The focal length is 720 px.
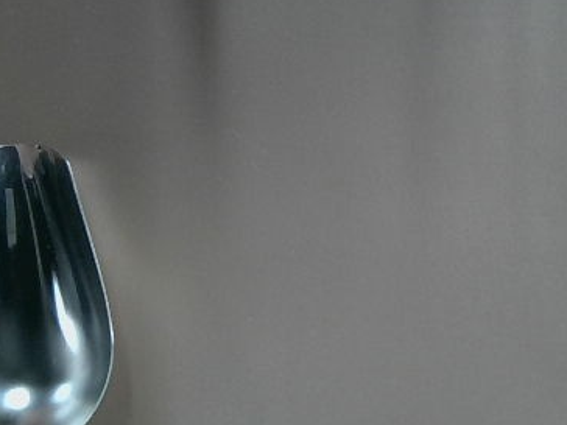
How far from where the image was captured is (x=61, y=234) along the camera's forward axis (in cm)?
33.9

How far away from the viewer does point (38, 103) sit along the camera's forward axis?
0.358m

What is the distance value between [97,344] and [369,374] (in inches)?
5.33

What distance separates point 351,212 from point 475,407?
0.391 feet

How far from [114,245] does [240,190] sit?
0.224ft

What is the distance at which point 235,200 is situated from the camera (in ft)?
1.185

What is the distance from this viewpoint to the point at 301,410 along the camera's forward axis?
1.189ft

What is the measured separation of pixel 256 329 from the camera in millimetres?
362

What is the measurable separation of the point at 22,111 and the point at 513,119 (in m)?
0.245

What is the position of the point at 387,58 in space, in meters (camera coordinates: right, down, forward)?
(0.052, -0.077, 0.363)

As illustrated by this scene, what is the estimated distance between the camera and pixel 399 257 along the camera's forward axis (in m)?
0.364

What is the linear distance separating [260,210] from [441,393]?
0.131 m

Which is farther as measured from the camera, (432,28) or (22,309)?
(432,28)

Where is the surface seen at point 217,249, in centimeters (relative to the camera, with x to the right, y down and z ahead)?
(-3.3, 1.9, 36.1)

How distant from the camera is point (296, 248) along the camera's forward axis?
0.362m

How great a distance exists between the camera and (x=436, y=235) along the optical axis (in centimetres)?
36.4

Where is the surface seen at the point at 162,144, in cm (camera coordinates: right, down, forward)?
(-6.0, -3.4, 36.0)

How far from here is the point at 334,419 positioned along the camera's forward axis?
0.363m

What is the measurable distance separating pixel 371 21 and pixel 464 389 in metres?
0.193

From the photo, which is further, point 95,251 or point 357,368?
point 357,368

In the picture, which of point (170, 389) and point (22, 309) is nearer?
point (22, 309)
